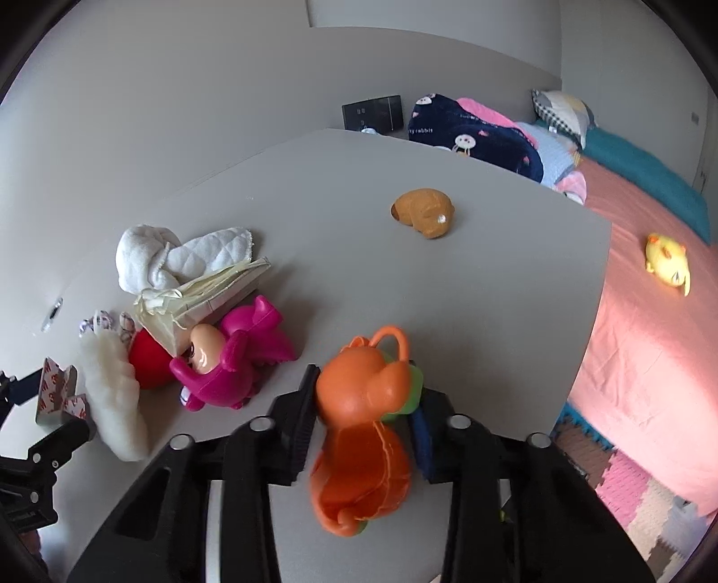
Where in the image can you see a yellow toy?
(666,263)

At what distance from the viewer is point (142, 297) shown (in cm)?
11.9

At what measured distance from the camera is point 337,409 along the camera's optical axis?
0.292 ft

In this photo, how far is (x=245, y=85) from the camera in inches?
12.06

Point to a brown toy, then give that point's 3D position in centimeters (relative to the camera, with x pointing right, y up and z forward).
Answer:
[424,210], at (4.4, 6.4, 17.9)

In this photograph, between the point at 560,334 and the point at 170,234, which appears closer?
the point at 560,334

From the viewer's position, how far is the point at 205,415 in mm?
123

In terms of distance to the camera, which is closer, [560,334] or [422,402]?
[422,402]

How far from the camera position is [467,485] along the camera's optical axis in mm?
52

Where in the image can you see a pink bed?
[650,340]

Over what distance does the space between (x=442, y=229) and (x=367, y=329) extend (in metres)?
0.092

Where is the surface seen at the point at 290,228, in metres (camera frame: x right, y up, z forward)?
(-0.059, 0.063, 0.222)

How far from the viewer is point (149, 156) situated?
0.888 ft

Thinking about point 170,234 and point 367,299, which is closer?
point 367,299

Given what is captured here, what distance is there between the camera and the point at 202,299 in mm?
119

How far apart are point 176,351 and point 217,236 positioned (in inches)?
4.08

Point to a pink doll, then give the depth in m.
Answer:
(234, 363), 0.106 m

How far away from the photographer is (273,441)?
73mm

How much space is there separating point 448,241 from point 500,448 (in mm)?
152

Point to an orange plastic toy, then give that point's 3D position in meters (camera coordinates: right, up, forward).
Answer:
[359,470], at (-0.001, -0.056, 0.080)

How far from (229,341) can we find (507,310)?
14.9 cm

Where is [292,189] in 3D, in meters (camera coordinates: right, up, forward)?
(-0.074, 0.123, 0.274)
